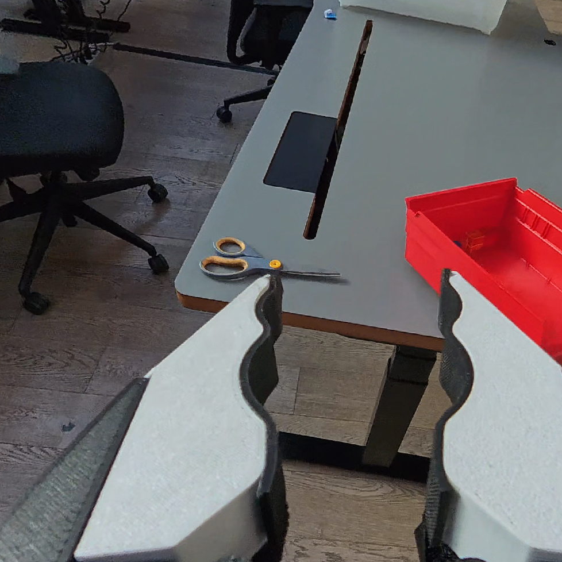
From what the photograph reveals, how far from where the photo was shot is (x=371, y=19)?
52.66 inches

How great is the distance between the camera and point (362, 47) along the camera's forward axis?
4.078 feet

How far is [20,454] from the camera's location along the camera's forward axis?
4.336 feet

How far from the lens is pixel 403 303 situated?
66.1 centimetres

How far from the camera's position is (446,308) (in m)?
0.114

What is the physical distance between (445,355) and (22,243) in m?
1.981

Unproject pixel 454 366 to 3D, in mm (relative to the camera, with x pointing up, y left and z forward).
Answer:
(-19, -38, 94)

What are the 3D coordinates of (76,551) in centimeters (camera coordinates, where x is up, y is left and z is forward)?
(-3.7, 2.7, 6.6)

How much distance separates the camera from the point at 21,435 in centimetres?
135.5

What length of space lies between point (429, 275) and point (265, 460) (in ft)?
2.020

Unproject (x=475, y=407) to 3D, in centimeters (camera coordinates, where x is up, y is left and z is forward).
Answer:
(-2.3, -3.6, 7.8)

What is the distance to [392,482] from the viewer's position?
3.924 ft

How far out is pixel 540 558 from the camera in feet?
0.175

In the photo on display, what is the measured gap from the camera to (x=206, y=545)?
0.065 meters
